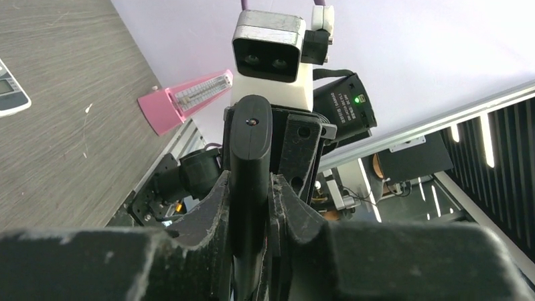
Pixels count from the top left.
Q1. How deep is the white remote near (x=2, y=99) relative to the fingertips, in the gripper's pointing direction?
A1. about 6.6in

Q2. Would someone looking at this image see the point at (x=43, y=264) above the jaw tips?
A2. no

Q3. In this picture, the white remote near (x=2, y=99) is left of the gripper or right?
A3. left

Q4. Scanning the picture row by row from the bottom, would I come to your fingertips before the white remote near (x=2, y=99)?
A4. yes

